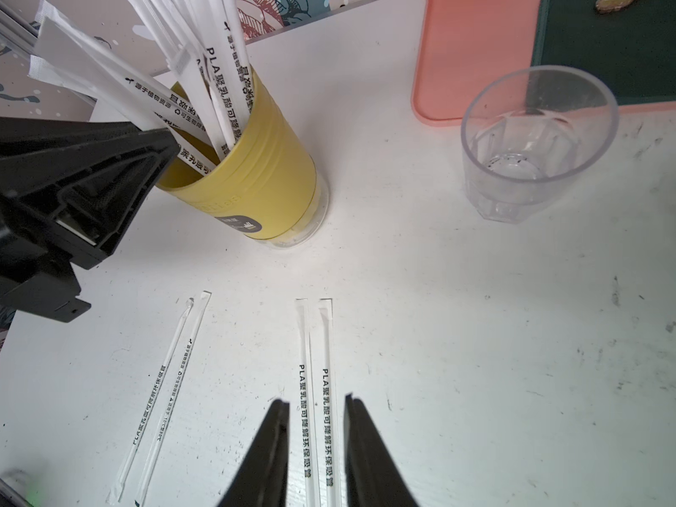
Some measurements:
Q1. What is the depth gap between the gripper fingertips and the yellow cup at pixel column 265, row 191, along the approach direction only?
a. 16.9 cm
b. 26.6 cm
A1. a

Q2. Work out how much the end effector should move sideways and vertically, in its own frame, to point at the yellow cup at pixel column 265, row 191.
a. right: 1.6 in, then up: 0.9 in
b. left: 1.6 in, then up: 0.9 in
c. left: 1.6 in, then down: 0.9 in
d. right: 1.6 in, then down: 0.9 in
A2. b

